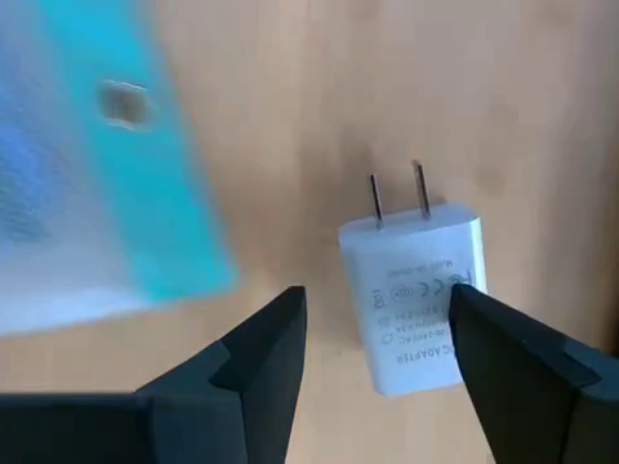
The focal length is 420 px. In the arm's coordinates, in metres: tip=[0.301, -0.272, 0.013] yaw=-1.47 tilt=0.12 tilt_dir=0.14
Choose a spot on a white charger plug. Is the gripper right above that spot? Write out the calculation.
White charger plug: at (417, 303)
Spot straight below the gripper: (382, 304)
Gap right in the image ≈ 0.009 m
Gap up in the image ≈ 0.000 m
Image right, in the arm's axes = (cos(yaw), sin(yaw)) = (cos(-1.47), sin(-1.47)) = (0.101, -0.995)
Image up, in the arm's axes = (-sin(yaw), cos(yaw)) = (0.995, 0.101)
Move = gap right * image right + gap up * image up = 0.009 * (0.101, -0.995) + 0.000 * (0.995, 0.101) = (0.001, -0.009) m
Target = tip + move = (0.301, -0.272) + (0.001, -0.009) = (0.302, -0.281) m
Length of the move = sqrt(0.001^2 + (-0.009)^2) = 0.009 m
Lined up (within 0.02 m)? 0.009 < 0.02, so yes
